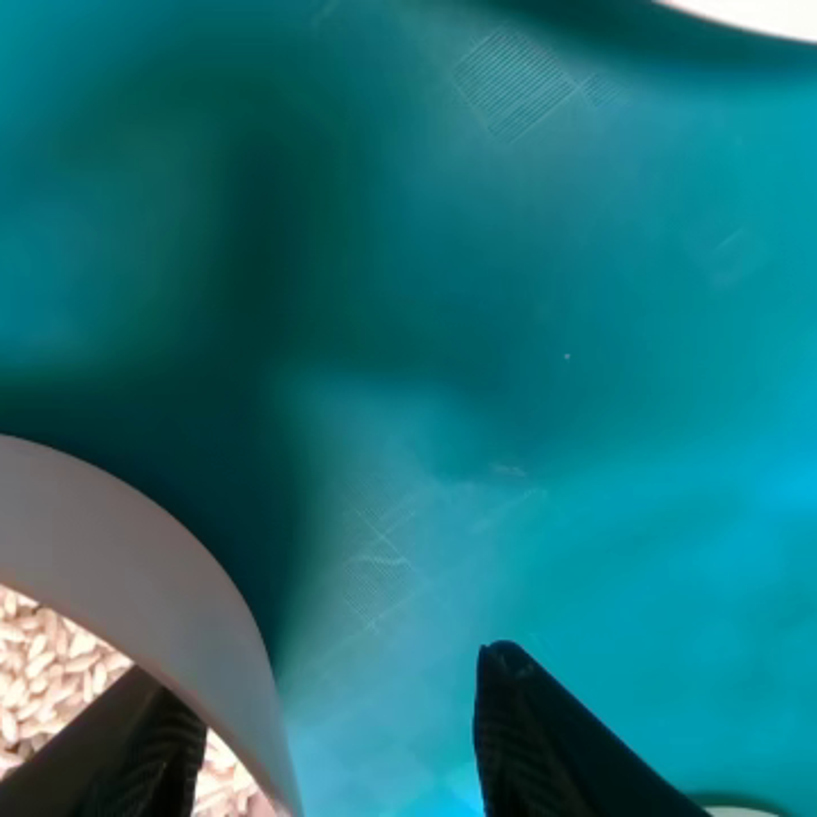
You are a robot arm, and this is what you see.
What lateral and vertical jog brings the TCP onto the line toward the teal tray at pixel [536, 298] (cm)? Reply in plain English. 3.0 cm right and 3.9 cm up, roughly.
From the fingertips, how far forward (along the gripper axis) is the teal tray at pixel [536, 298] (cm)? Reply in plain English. Something like 3.6 cm.
